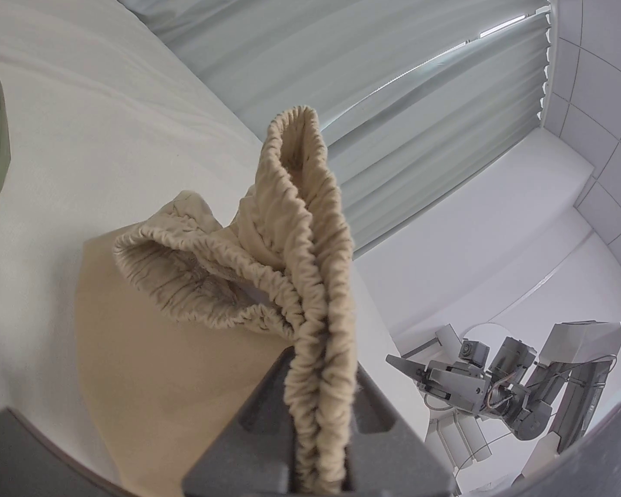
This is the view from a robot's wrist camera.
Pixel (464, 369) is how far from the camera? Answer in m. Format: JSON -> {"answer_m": 0.236}
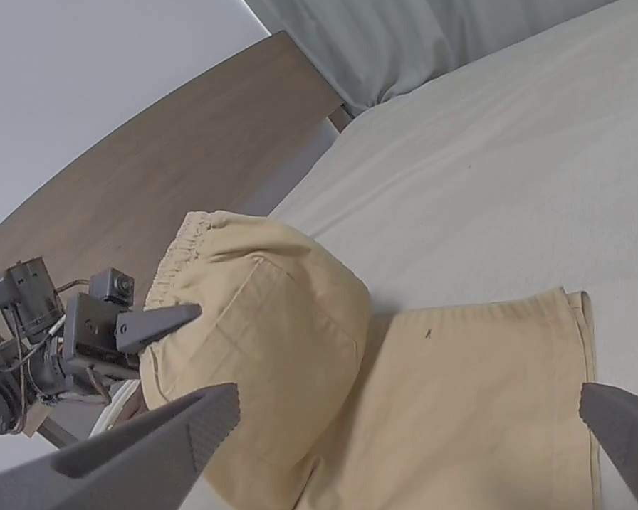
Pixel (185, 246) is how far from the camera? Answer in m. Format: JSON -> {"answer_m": 0.307}
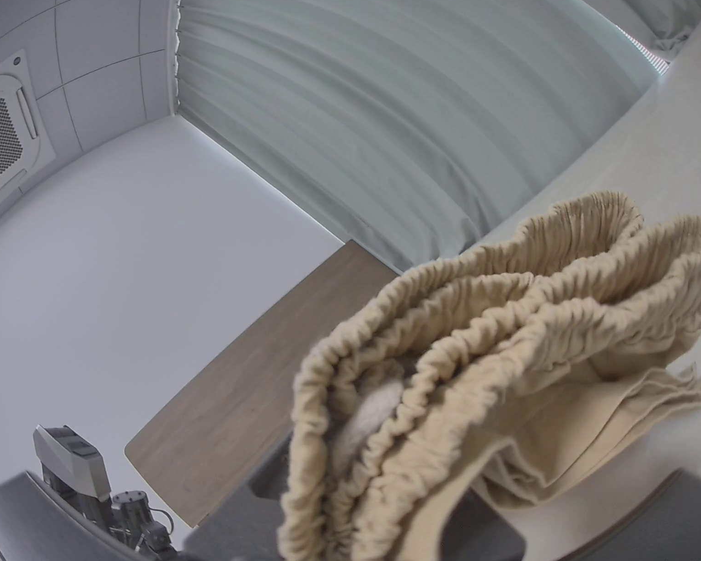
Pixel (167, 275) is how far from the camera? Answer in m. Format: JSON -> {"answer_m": 0.974}
